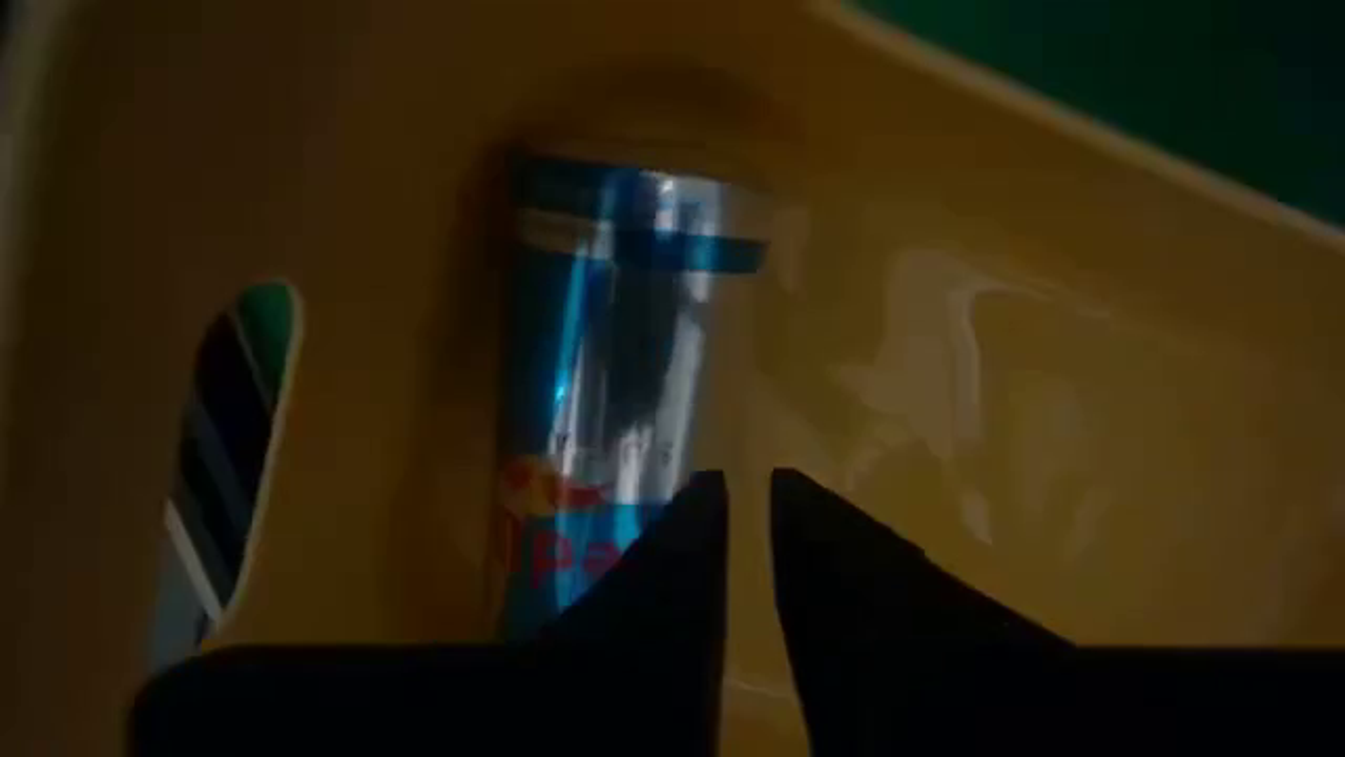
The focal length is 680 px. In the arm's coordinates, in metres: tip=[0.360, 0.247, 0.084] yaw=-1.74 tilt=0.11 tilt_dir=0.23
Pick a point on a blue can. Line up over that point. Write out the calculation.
Blue can: pixel (610, 400)
Spot straight below the gripper: (730, 403)
Gap right in the image ~ -0.025 m
Gap up in the image ~ 0.010 m
Image right, in the arm's axes = (cos(yaw), sin(yaw)) = (cos(-1.74), sin(-1.74)) = (-0.168, -0.986)
Image up, in the arm's axes = (-sin(yaw), cos(yaw)) = (0.986, -0.168)
Move = gap right * image right + gap up * image up = -0.025 * (-0.168, -0.986) + 0.010 * (0.986, -0.168) = (0.014, 0.023) m
Goal = tip + move = (0.360, 0.247) + (0.014, 0.023) = (0.374, 0.270) m
Distance to move = sqrt(0.014**2 + 0.023**2) = 0.027 m
Lined up before moving (within 0.02 m)? 0.027 >= 0.02, so no
